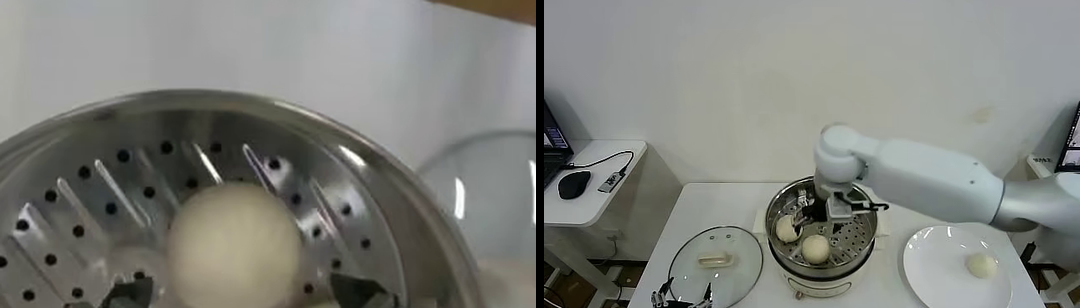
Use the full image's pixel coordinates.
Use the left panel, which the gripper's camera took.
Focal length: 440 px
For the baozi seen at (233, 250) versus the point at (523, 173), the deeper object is the point at (523, 173).
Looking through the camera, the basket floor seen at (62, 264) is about 9.3 inches away.
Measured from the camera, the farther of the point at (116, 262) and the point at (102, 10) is the point at (102, 10).
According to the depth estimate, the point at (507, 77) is 18.3 inches from the camera.
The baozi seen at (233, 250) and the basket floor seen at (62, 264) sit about 4.1 inches from each other.
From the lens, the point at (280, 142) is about 10.1 inches away.
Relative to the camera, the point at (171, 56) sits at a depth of 15.1 inches.
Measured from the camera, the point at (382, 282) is 11.0 inches away.
